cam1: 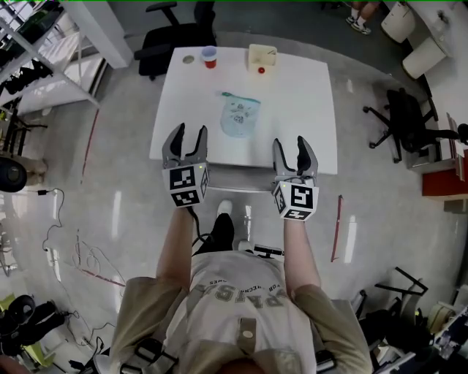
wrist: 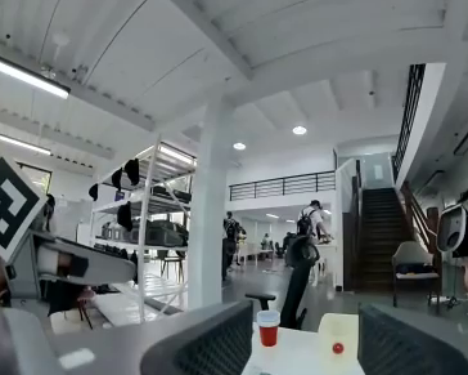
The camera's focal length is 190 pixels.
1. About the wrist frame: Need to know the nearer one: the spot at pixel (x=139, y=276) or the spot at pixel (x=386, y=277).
The spot at pixel (x=139, y=276).
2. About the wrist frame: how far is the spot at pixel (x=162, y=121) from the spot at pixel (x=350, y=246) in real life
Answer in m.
Around 3.46 m.
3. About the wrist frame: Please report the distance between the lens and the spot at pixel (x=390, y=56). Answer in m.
Around 1.09 m.
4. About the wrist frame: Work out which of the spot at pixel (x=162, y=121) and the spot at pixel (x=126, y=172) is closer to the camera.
The spot at pixel (x=126, y=172).
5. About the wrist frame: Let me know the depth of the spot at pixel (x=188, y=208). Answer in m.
Around 1.99 m.
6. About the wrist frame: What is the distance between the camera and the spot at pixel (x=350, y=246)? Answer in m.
Around 2.47 m.
